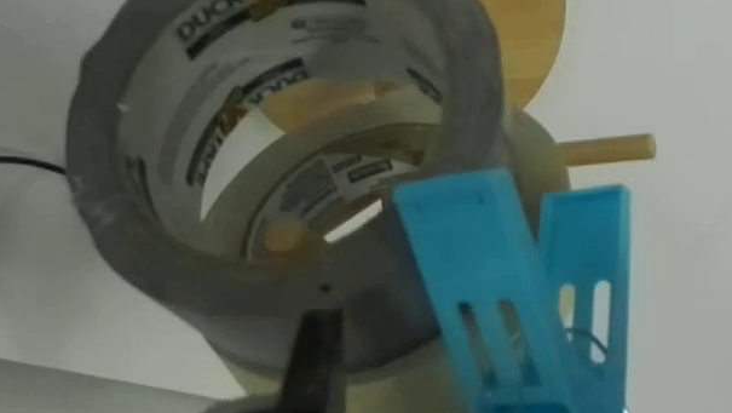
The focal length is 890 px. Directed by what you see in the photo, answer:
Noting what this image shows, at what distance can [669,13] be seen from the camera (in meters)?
0.431

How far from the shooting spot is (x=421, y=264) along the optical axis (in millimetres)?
169

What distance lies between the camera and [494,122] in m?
0.178

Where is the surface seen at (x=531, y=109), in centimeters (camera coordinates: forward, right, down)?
(46.5, 8.7, -5.1)

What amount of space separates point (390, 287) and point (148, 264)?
5.0 cm

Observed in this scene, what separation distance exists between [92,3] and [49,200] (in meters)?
0.127

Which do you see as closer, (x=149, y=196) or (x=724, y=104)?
(x=149, y=196)

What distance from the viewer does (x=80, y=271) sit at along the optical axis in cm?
53.3

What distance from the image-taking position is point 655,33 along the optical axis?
43.7cm

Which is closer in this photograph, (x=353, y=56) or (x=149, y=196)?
(x=149, y=196)

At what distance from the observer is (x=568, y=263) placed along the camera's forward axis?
21.0 centimetres

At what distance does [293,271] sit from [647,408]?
0.514 metres

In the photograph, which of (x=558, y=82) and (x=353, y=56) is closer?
(x=353, y=56)

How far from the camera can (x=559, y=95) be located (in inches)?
18.07

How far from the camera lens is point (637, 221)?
0.514 m

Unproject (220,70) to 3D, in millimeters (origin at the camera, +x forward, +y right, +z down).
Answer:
(222, -36, -33)

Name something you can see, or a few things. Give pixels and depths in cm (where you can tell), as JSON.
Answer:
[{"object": "peg", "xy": [500, 308], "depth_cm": 17.0}, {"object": "wooden side rod", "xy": [609, 150]}, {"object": "grey tape roll", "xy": [96, 138], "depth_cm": 19.5}]

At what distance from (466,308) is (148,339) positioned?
0.431 meters
